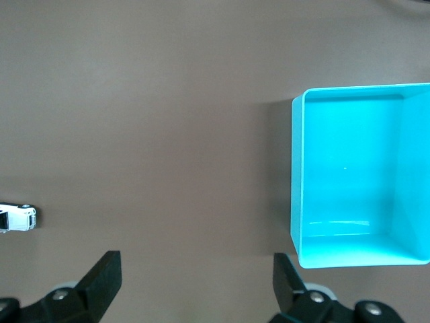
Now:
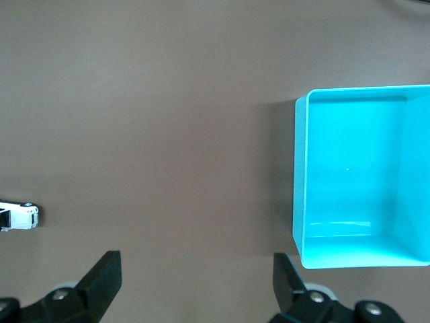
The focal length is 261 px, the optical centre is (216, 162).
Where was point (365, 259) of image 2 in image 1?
[363, 258]
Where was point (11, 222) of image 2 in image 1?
[8, 224]
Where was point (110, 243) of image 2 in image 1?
[110, 244]
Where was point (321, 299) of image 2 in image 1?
on the gripper
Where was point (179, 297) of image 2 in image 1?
[177, 297]
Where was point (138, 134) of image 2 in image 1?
[135, 134]
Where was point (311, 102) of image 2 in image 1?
[307, 101]
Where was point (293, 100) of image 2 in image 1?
[290, 99]
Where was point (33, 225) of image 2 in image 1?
[31, 226]
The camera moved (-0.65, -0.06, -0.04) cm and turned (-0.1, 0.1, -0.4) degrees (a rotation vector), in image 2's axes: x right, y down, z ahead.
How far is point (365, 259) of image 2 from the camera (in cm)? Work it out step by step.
Match in image 1: (363, 258)
Lens distortion: small
With the camera's turn undone = (363, 258) rotated by (0.1, -0.1, 0.4) degrees = (362, 258)
Shift in x = 362 - 365 = -3 px, too small to triangulate
Depth by eye ≈ 48.7 cm
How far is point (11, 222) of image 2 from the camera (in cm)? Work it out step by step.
Match in image 1: (8, 224)
Lens distortion: small
With the camera's turn undone = (8, 224) rotated by (0.1, -0.1, 0.4) degrees = (7, 222)
Shift in x = 7 - 11 = -4 px, too small to triangulate
Depth by eye ≈ 53.8 cm
